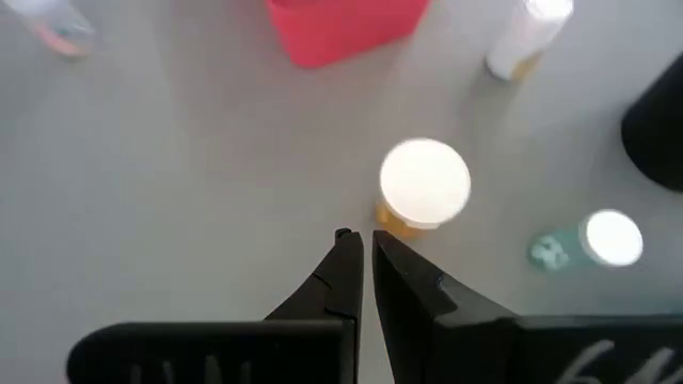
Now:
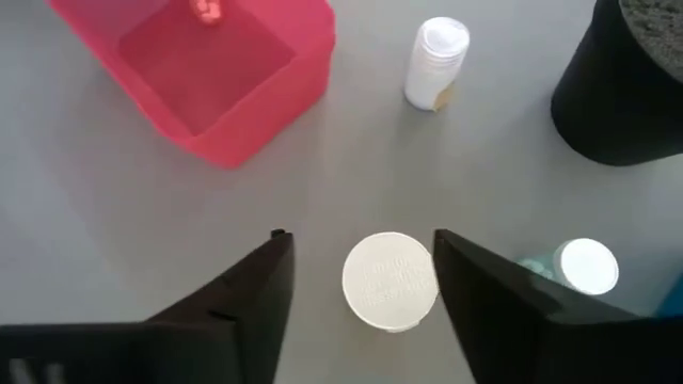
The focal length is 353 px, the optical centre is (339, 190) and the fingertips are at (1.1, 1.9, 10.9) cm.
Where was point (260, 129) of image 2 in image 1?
[346, 39]
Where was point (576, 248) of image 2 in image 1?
[605, 219]
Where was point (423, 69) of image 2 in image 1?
[517, 30]
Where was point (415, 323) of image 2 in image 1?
[437, 224]
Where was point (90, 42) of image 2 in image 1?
out of view
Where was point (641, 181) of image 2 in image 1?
out of view
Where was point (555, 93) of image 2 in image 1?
[632, 108]
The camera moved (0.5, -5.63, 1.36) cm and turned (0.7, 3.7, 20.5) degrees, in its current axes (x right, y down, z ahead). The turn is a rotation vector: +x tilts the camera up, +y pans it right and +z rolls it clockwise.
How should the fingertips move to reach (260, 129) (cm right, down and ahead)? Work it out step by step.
In image 1: (346, 39)
Lens distortion: small
With the camera's turn undone = (346, 39) rotated by (-0.7, -3.7, -20.5) degrees = (271, 54)
Parallax in y = 54 - 129 = -75 px
Pixels from centre = 54 - 190 = -136 px
Depth = (focal length · move down - pixels from centre · move ahead) / parallax = (353 · (-5.63) - (-136) · 1.36) / (-75) = (-1987.39 - (-184.96)) / (-75) = -1802.43 / (-75) = 24.0 cm
Right of the camera = (x - centre x) · depth / focal length = (260 - 339) · 24.0 / 353 = -5.4 cm
Down from the camera = (y - centre y) · depth / focal length = (129 - 190) · 24.0 / 353 = -4.1 cm
From the fingertips = (right, down, depth) - fingertips = (-5.4, -4.1, 24.0) - (1.1, 1.9, 10.9) = (-6.5, -6.0, 13.1) cm
Between the fingers? no
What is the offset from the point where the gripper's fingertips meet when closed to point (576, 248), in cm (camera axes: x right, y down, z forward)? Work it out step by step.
In image 1: (605, 219)
Lens distortion: small
With the camera's turn undone = (605, 219) rotated by (-0.7, -3.7, -20.5) degrees = (566, 135)
Parallax in y = 135 - 248 = -113 px
Pixels from centre = 135 - 190 = -55 px
Depth = (focal length · move down - pixels from centre · move ahead) / parallax = (353 · (-5.63) - (-55) · 1.36) / (-113) = (-1987.39 - (-74.8)) / (-113) = -1912.59 / (-113) = 16.9 cm
Right of the camera ≈ 11.5 cm
Down from the camera ≈ 2.8 cm
From the fingertips = (right, down, depth) - fingertips = (11.5, 2.8, 16.9) - (1.1, 1.9, 10.9) = (10.4, 0.9, 6.0) cm
Between the fingers? no
